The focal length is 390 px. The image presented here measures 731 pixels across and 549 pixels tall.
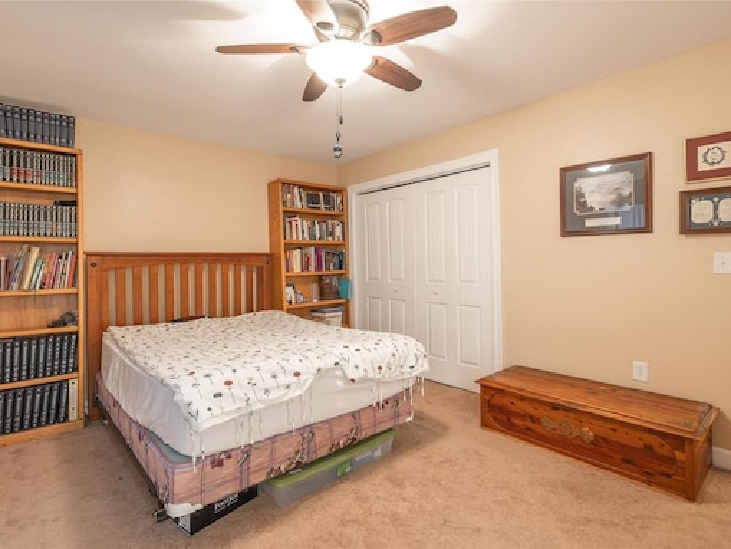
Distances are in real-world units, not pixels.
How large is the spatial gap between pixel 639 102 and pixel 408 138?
1831 mm

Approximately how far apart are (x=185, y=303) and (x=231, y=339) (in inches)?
48.7

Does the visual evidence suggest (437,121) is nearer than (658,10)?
No

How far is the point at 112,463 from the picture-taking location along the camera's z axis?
88.1 inches

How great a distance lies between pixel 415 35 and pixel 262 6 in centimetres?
73

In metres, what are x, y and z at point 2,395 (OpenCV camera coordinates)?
(-2.35, 0.78, 2.49)

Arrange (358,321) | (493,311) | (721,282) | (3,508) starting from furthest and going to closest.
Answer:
(358,321), (493,311), (721,282), (3,508)

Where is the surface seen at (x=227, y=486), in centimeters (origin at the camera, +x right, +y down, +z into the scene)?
(-58, 89, 163)

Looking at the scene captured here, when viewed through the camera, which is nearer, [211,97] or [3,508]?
[3,508]

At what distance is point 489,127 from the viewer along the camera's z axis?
320 centimetres

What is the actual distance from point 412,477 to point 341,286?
260 centimetres

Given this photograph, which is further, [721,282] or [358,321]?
[358,321]

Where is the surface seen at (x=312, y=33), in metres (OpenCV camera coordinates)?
(-0.27, -1.23, 1.99)

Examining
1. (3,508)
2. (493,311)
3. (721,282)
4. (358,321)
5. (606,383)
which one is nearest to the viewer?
(3,508)

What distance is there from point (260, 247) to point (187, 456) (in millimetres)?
2710

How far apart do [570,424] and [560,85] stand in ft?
7.09

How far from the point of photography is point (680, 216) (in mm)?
2280

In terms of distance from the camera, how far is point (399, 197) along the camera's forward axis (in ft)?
13.0

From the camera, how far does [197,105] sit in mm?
2791

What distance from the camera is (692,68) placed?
2.22 meters

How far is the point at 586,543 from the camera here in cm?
158

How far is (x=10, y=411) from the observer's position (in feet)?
8.23

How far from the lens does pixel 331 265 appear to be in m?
4.42
